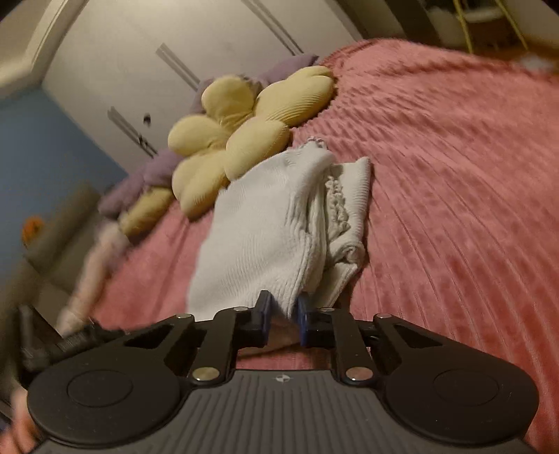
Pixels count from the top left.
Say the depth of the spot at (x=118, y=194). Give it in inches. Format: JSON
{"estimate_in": 44.2}
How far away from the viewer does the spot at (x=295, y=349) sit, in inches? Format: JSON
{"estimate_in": 6.9}
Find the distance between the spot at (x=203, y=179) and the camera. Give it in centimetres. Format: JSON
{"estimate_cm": 54.2}
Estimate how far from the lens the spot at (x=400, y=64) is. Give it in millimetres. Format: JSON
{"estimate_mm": 350}
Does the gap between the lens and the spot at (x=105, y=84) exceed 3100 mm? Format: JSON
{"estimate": false}
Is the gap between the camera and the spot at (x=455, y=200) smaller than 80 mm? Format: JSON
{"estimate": false}
